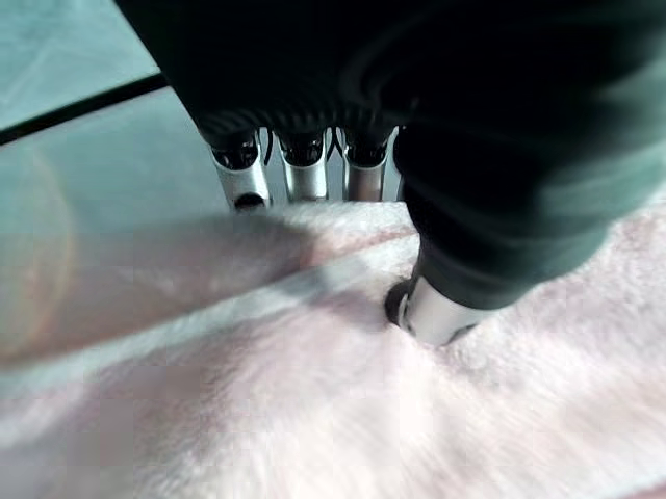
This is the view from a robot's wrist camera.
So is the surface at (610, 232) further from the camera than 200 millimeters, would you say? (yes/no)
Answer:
No
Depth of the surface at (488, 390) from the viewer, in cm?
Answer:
10.3 centimeters
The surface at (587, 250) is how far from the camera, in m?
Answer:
0.062 meters
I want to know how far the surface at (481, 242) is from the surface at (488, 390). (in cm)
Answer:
6.2 centimeters
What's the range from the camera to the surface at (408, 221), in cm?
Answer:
12.2 centimeters
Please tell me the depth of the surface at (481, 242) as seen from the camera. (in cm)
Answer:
6.3 centimeters
